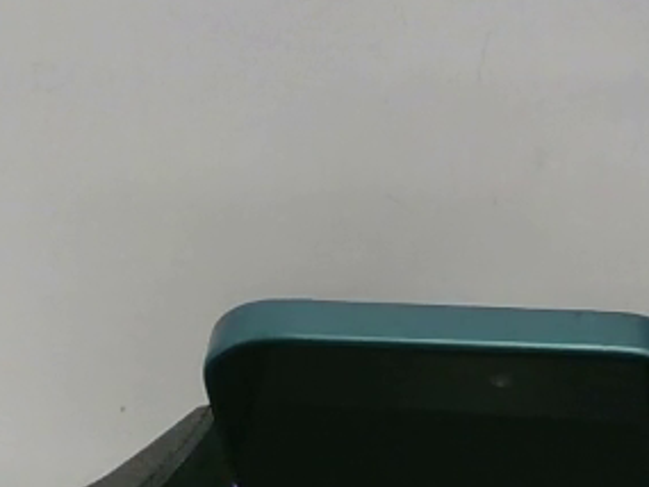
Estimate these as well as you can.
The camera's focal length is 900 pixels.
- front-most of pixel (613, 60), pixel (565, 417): pixel (565, 417)
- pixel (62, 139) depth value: 37.3 cm
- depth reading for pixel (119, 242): 35.2 cm
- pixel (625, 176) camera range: 33.7 cm
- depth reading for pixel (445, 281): 32.9 cm
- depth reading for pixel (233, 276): 34.0 cm
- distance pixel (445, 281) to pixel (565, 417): 19.6 cm
